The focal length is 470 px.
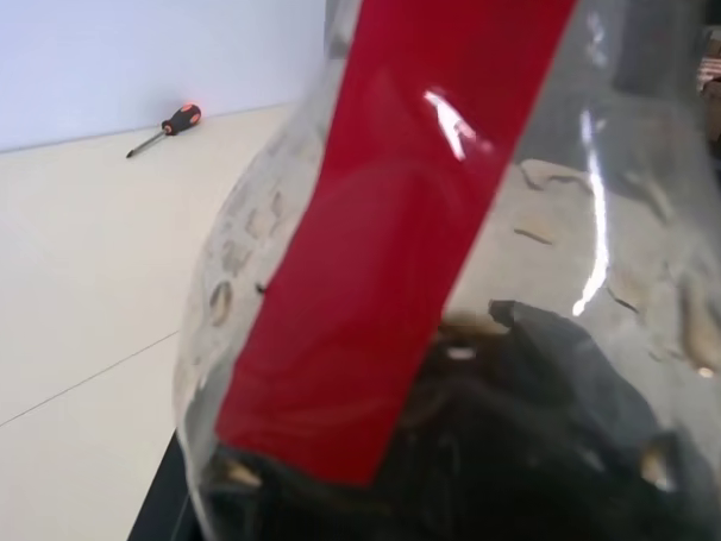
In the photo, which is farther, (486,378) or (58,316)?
(58,316)

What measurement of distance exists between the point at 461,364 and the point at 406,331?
0.042 ft

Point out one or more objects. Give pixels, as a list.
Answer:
- red tape strip (386, 257)

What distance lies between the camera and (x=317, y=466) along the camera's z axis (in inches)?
2.74

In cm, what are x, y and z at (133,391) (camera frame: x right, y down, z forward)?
(-12.8, 6.9, 26.3)

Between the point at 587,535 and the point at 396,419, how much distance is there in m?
0.037

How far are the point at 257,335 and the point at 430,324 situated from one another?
1.31 inches

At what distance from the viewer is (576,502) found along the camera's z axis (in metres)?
0.076

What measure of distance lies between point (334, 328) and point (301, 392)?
0.046 ft

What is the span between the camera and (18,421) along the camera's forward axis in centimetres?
24.1

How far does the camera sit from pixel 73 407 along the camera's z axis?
0.251 metres

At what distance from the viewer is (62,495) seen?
0.687ft

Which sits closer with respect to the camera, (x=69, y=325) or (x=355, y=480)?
(x=355, y=480)

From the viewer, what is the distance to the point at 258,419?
0.074m

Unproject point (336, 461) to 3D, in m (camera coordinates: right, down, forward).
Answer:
(-0.004, 0.029, 0.070)

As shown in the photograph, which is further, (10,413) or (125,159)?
(125,159)

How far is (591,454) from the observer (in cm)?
8.7

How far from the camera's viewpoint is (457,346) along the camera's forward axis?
101 millimetres
